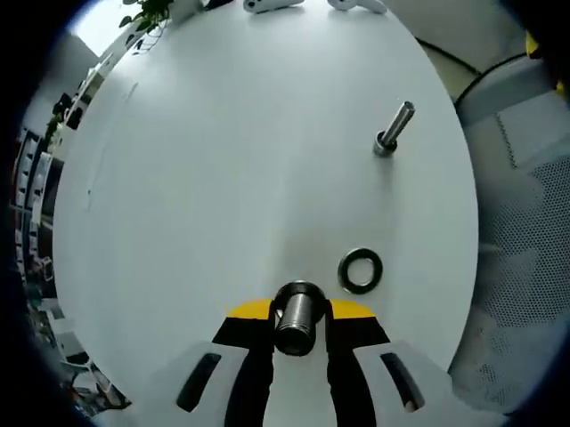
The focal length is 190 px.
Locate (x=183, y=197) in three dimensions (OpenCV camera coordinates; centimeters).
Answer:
(-11.0, -1.9, 16.1)

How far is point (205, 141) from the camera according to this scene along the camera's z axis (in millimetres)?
168

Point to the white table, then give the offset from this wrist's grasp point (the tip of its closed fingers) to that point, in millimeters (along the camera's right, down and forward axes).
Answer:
[223,178], offset (-64, -85, 35)

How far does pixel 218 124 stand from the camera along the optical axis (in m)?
0.170

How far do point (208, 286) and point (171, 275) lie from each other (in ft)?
0.154

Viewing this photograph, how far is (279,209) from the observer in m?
0.151

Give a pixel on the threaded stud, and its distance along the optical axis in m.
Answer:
(393,130), 0.116 m

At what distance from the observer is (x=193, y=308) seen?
0.476ft

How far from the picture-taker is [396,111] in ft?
0.512

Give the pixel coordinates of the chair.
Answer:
(525, 267)

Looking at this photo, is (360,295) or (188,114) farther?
(188,114)

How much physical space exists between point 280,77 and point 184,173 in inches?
5.90

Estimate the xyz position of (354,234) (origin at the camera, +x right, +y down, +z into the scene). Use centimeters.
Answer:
(4.6, 1.5, 14.3)

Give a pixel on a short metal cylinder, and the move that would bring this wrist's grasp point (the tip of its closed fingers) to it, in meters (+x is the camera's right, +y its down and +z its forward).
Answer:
(297, 318), offset (0.003, -0.001, -0.043)

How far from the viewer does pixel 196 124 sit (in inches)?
6.83

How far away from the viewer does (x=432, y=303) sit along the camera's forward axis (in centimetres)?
12.7

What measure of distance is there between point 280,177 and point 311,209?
0.038 metres

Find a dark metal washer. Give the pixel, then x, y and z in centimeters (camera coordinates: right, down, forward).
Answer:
(361, 269), at (5.1, 4.3, 13.9)

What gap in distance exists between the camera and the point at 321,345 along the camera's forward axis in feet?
0.433

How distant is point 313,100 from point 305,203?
0.107 meters

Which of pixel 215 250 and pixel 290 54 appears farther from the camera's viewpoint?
pixel 290 54

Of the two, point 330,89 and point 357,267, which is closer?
point 357,267
